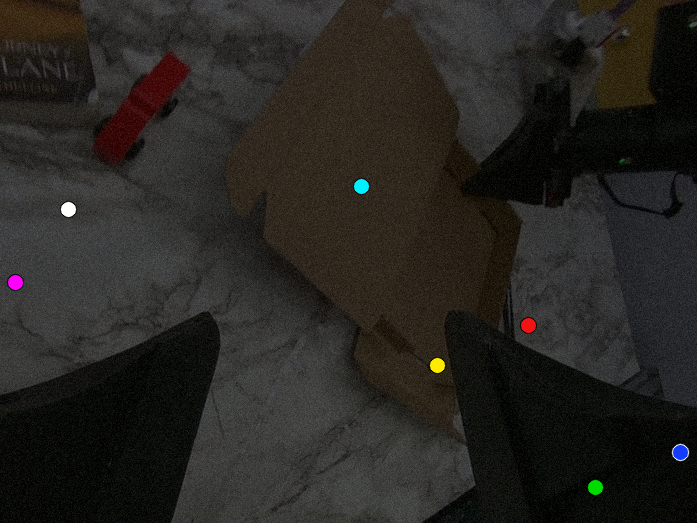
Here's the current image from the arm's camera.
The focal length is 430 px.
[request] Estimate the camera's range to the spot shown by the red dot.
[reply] 515 mm
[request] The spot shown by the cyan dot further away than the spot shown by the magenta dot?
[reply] yes
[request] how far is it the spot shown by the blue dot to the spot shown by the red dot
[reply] 502 mm
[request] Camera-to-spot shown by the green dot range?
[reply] 62 mm
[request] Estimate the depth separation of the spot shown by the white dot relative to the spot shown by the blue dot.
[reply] 188 mm
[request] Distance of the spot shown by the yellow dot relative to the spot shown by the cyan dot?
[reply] 187 mm
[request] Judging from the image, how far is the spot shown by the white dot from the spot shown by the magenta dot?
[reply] 47 mm
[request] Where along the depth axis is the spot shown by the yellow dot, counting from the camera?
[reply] 391 mm
